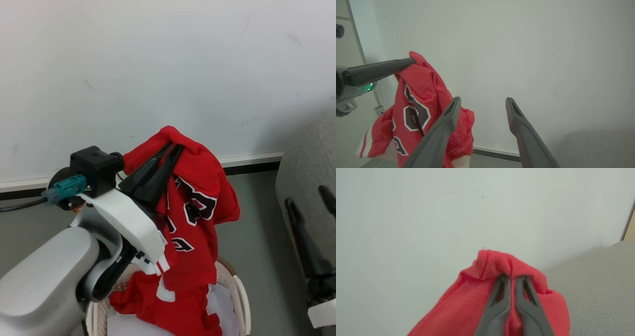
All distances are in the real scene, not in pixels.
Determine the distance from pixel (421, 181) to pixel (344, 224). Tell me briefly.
Roughly 17.1 cm.
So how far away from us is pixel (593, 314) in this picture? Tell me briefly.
Looks like 46.8 cm.
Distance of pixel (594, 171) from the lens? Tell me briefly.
Around 85.0 cm.
